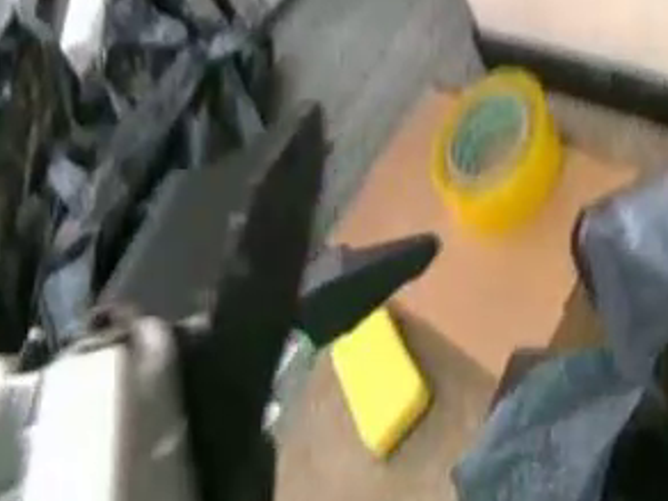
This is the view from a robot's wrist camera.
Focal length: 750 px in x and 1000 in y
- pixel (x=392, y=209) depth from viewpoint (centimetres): 78
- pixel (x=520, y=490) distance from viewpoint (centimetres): 24
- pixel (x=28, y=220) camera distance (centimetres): 101
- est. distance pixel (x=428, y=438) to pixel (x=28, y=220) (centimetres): 58
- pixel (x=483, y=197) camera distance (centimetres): 66
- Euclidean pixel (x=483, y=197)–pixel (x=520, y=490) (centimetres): 44
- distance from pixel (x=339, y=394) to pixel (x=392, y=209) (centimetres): 15
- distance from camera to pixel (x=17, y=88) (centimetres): 104
